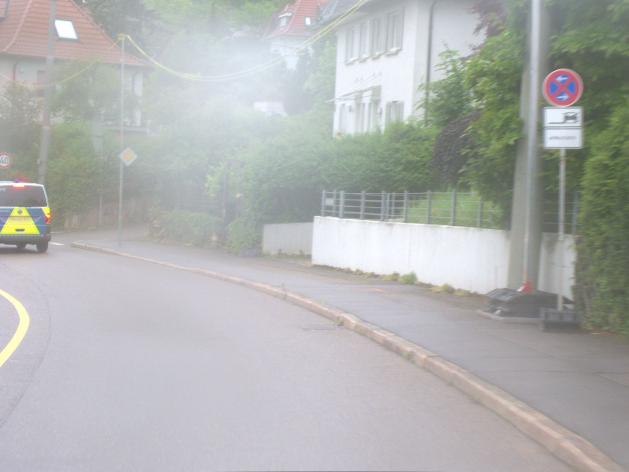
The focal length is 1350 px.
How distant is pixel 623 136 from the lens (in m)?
15.2

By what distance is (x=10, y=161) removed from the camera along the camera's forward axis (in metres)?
52.0

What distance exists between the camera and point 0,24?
238ft

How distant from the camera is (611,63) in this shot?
15991 mm

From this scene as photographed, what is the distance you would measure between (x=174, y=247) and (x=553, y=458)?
1184 inches

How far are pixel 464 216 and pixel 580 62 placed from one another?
4.68 meters

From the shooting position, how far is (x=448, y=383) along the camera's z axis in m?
11.3

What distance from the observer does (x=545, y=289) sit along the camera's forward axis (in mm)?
16146

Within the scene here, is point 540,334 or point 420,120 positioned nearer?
point 540,334

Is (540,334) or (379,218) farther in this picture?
(379,218)

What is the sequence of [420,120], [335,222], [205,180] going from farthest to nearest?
[205,180], [420,120], [335,222]

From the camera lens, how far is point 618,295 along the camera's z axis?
1473 cm

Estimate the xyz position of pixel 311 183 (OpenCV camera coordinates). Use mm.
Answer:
(-75, -1288, 32938)

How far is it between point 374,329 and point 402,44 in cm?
2910

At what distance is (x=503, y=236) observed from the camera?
1940cm

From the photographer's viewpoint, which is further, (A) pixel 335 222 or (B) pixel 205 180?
(B) pixel 205 180

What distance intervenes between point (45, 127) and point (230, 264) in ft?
101

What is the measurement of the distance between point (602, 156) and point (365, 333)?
3.61 metres

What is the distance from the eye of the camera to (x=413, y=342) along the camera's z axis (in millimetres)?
13514

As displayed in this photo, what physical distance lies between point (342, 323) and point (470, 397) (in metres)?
5.92

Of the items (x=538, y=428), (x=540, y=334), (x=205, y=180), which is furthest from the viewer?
(x=205, y=180)

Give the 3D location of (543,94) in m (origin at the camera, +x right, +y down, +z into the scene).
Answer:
(2.58, -1.58, 15.17)

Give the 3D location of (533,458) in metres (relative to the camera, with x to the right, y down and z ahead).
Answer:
(1.33, 1.34, 8.16)
